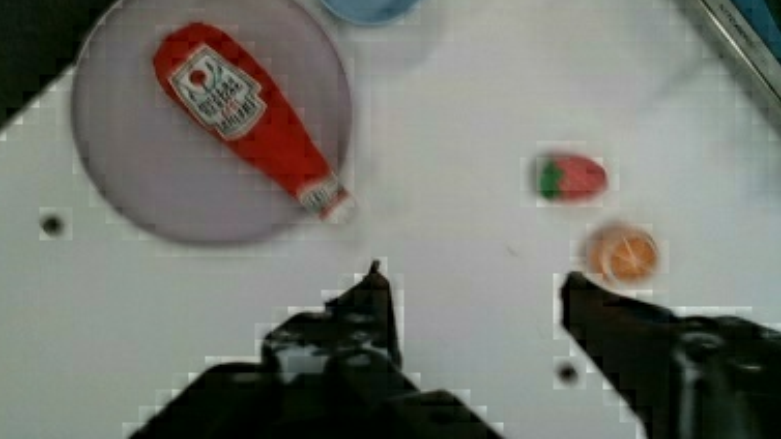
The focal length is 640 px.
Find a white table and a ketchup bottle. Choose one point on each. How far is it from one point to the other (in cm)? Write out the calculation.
White table: pixel (218, 293), depth ≈ 57.9 cm
Ketchup bottle: pixel (245, 119), depth ≈ 52.4 cm
Offset in the image plane ≈ 15.6 cm
Depth offset = 57.9 − 52.4 = 5.5 cm
Straight-line distance = √(offset in the image plane² + depth offset²) = √(15.6² + 5.5²) = 16.5 cm
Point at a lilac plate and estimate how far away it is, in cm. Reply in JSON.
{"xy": [125, 160], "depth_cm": 55.5}
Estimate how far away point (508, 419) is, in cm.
58.3
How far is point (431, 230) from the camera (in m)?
0.591
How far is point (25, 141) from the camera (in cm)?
55.9
